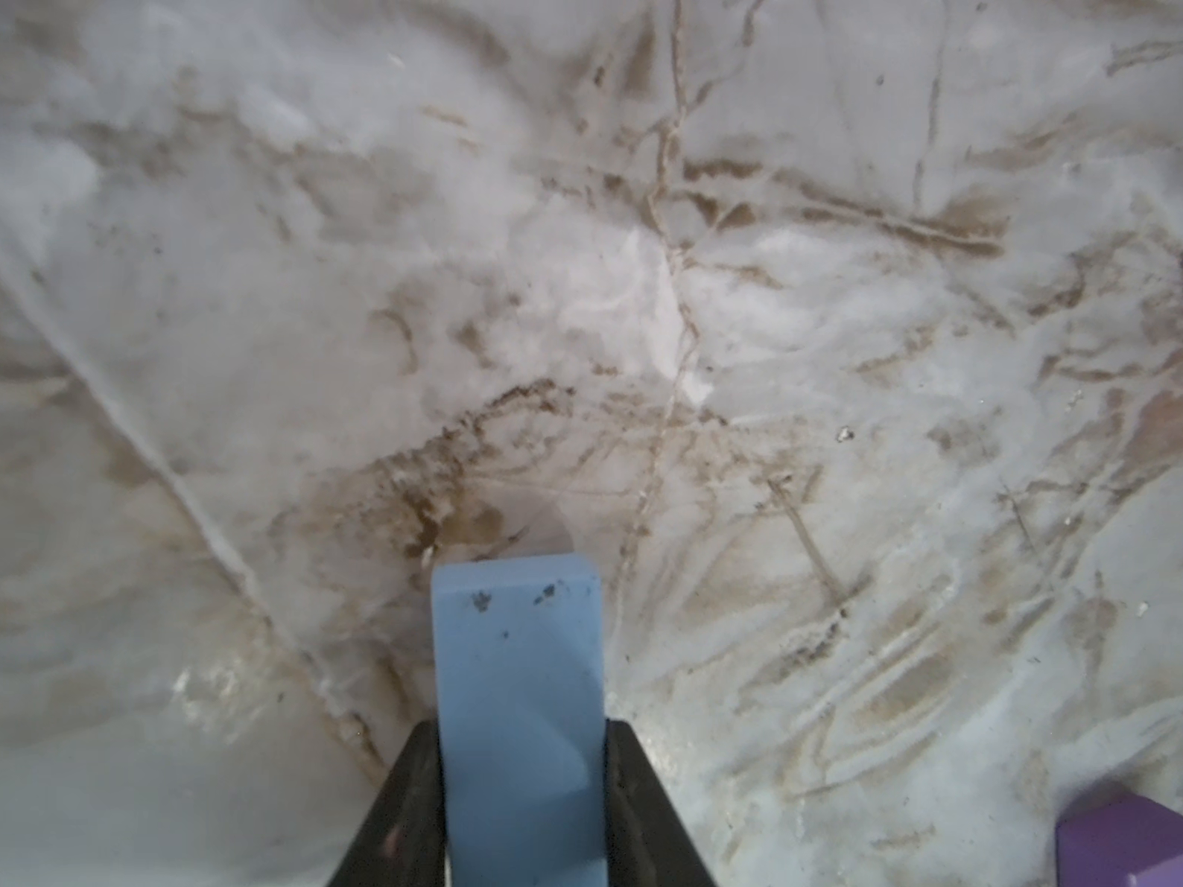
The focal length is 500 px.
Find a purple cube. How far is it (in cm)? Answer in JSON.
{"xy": [1128, 848], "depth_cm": 12.5}
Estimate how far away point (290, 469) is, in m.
0.090
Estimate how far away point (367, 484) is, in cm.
9.3
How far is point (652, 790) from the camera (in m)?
0.075
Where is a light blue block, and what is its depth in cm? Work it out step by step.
Pixel: (517, 612)
Edges: (440, 728), (604, 723)
Apparent size = sqrt((604 - 440)^2 + (728 - 723)^2) = 164 px
Physical size ≈ 2.8 cm
Distance = focal length * physical size / apparent size = 500 * 2.8 / 164 = 8.5 cm
